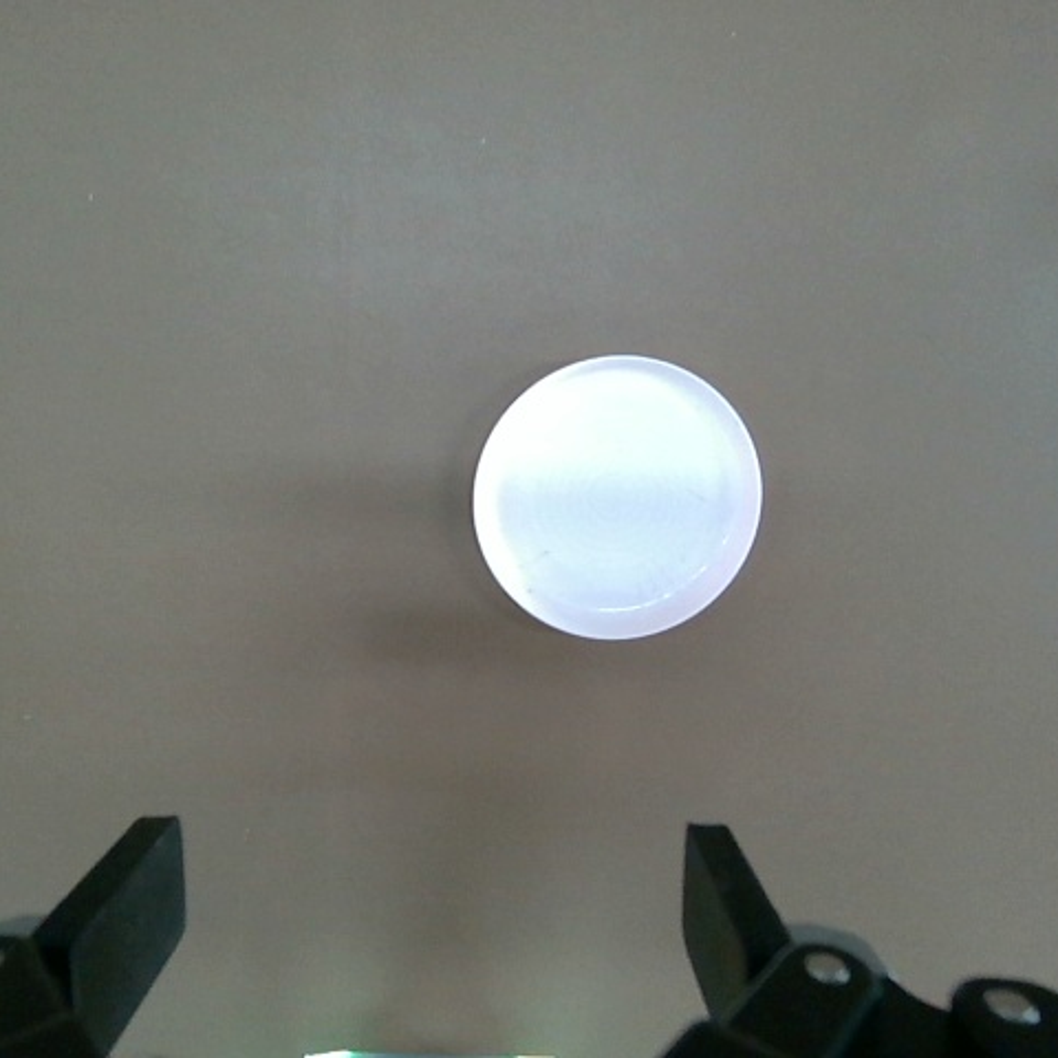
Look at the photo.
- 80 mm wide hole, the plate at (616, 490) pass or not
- No
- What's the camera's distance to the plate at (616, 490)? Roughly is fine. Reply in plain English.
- About 562 mm from the camera.
